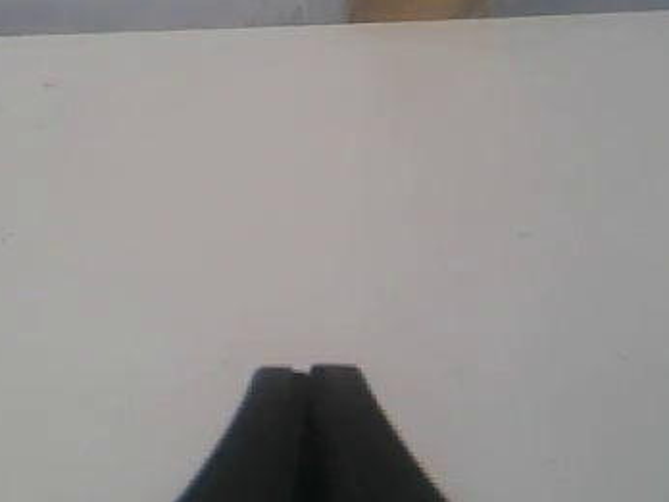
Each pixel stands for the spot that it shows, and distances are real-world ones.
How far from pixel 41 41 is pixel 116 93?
0.12 m

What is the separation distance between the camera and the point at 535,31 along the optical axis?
667mm

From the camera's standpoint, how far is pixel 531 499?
32.8 centimetres

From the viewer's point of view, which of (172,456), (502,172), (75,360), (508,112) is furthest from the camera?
(508,112)

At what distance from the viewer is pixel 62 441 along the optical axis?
35.3 centimetres

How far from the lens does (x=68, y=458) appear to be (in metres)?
0.34

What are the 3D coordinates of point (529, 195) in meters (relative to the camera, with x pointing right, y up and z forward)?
(0.099, 0.029, 0.484)

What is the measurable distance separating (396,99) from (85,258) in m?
0.23

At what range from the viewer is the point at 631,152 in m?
0.52

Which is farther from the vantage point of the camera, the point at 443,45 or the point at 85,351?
the point at 443,45

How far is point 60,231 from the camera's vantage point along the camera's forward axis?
467mm

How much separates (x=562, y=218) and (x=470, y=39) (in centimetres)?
23.3

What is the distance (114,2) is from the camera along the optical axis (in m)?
0.71

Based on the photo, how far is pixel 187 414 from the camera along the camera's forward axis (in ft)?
1.19

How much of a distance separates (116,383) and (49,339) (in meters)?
0.04

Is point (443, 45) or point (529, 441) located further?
point (443, 45)

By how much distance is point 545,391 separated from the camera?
368mm

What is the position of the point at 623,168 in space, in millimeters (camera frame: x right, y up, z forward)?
(151, 44, 503)

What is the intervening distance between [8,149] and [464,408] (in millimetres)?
320

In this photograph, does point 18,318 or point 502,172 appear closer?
point 18,318

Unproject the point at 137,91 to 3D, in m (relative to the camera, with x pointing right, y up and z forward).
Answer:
(-0.127, 0.103, 0.601)

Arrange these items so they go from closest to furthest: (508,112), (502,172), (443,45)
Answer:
(502,172) → (508,112) → (443,45)
